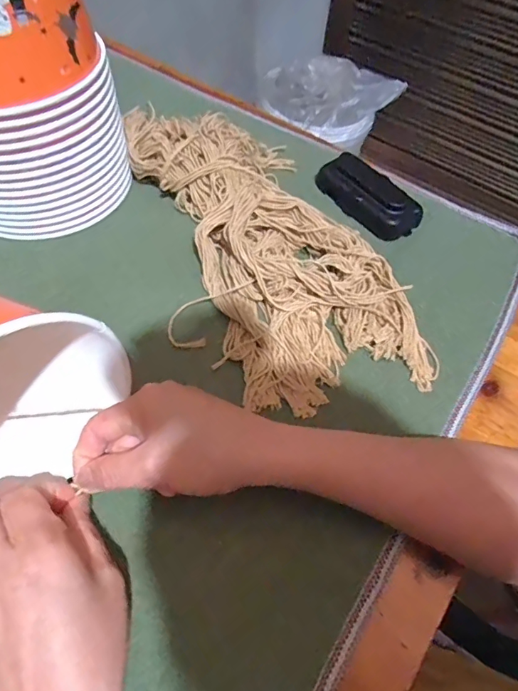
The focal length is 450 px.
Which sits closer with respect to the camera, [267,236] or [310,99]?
[267,236]

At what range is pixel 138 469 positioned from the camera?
0.251 m

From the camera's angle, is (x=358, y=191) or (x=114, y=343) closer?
(x=114, y=343)

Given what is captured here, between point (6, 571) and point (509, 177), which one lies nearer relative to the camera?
point (6, 571)

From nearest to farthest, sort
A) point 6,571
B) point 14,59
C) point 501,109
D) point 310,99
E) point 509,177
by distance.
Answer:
point 6,571 → point 14,59 → point 310,99 → point 501,109 → point 509,177

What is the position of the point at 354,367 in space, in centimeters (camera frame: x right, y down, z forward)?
(7.5, 1.7, 35.0)

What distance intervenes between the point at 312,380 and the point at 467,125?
1341mm

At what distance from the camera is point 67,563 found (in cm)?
21.8

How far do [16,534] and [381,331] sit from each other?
275 millimetres

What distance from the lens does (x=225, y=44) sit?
104.3cm

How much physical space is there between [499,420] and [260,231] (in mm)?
249

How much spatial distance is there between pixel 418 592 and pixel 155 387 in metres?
0.207

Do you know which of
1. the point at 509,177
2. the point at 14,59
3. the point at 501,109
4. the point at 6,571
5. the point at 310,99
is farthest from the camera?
the point at 509,177

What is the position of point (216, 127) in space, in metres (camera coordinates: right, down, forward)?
(-0.041, -0.211, 0.435)

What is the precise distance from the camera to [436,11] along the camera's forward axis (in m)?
1.221

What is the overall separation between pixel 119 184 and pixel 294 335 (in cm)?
23.8

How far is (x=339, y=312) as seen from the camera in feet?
1.213

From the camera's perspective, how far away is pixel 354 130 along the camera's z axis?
112.7 cm

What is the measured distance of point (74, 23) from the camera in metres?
0.315

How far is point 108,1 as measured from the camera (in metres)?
0.854

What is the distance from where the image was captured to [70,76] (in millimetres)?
325

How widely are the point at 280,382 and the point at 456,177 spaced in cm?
146.3

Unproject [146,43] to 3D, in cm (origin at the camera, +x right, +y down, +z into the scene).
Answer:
(-23.2, -62.5, 92.7)
